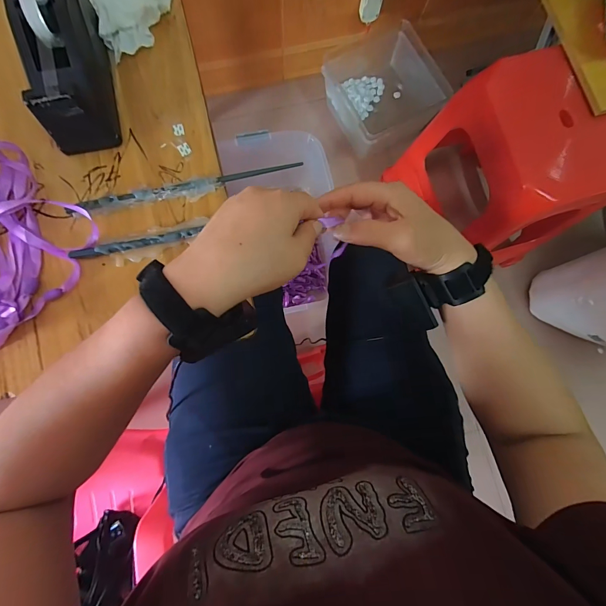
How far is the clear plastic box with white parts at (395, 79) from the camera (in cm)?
108.9
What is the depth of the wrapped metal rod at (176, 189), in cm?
33.7
